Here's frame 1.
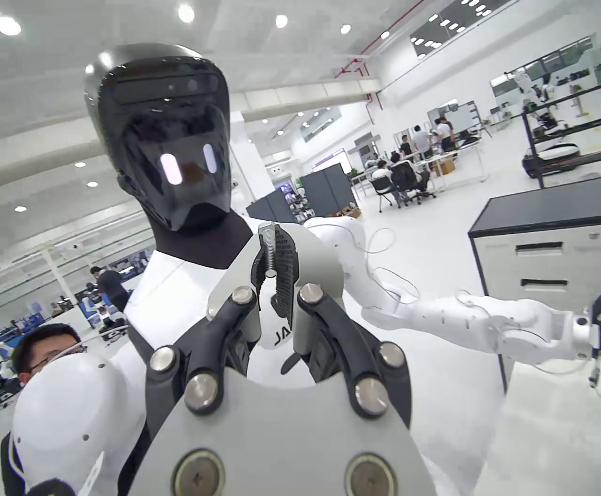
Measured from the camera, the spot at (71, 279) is 15 ft away.
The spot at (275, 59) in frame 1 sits 14 ft from the camera.
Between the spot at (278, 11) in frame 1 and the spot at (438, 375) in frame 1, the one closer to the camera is the spot at (438, 375) in frame 1.
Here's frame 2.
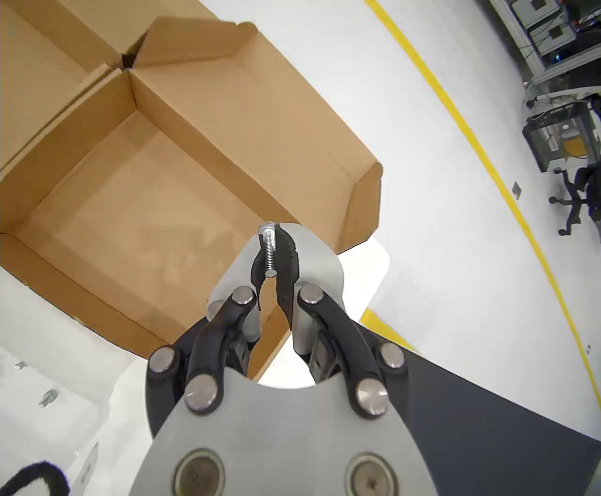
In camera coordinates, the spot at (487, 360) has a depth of 5 ft.
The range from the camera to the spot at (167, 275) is 1 ft.
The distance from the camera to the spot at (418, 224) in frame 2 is 5 ft.
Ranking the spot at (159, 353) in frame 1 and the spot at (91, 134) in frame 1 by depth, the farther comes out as the spot at (91, 134) in frame 1.
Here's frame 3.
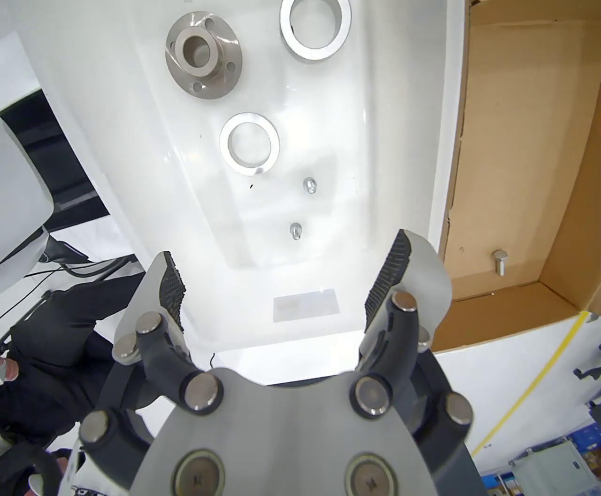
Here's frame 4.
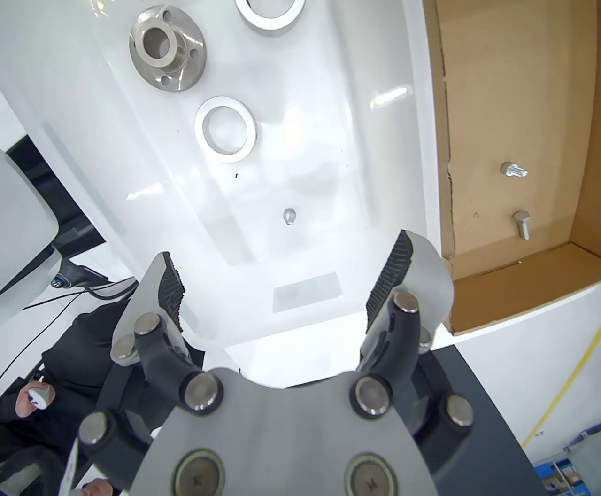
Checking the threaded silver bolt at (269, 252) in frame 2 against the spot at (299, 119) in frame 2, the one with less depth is the threaded silver bolt at (269, 252) in frame 2.
